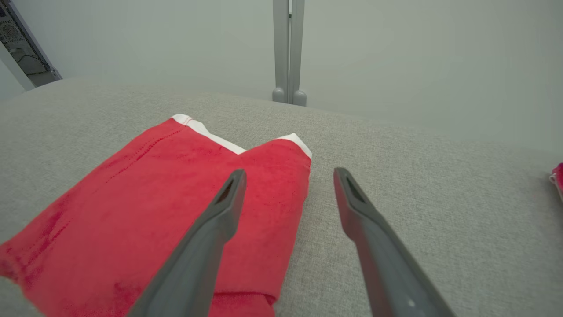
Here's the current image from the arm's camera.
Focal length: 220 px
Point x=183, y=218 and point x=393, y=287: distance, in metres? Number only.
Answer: 0.119
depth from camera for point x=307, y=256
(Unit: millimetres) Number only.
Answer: 163
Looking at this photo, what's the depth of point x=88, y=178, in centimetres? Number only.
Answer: 15.5
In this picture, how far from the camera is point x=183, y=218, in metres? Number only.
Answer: 0.134
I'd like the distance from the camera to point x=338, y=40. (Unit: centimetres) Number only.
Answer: 52.5
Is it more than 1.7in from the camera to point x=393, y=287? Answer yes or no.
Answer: Yes.
